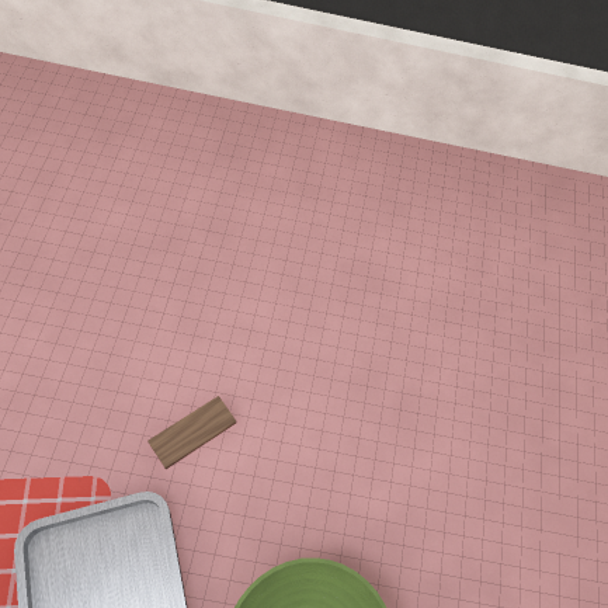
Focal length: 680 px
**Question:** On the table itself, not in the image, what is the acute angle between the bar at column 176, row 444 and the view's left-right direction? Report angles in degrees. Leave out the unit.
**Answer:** 36

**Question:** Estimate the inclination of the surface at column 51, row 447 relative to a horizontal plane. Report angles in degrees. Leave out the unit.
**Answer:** 0

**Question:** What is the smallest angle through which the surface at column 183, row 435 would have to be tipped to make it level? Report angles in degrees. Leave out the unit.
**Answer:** 0

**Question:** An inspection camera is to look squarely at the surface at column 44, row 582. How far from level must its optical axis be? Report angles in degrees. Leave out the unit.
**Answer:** 90

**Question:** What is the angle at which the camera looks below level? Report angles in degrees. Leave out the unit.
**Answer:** 62

